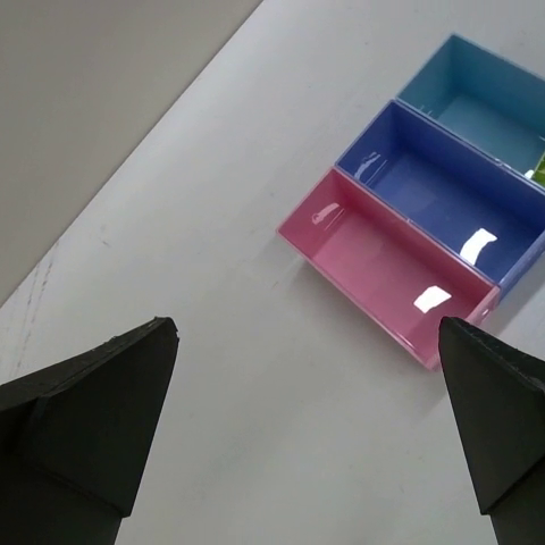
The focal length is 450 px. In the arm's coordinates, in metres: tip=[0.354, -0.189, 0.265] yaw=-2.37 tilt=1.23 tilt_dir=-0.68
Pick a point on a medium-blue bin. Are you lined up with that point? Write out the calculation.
Medium-blue bin: at (495, 105)
Where the gripper would land if lowered vertically: (410, 387)
Error right in the picture ≈ 0.097 m
Error up in the picture ≈ 0.240 m
Picture right, in the arm's axes = (cos(yaw), sin(yaw)) = (cos(-2.37), sin(-2.37)) = (-0.717, -0.697)
Picture up, in the arm's axes = (-sin(yaw), cos(yaw)) = (0.697, -0.717)
Move = error right × picture right + error up × picture up = 0.097 × (-0.717, -0.697) + 0.240 × (0.697, -0.717) = (0.098, -0.240) m
New position = tip + move = (0.354, -0.189) + (0.098, -0.240) = (0.452, -0.429) m
Length of the move = √(0.098² + (-0.240)²) = 0.259 m
Lined up (within 0.02 m)? 0.259 ≥ 0.02, so no
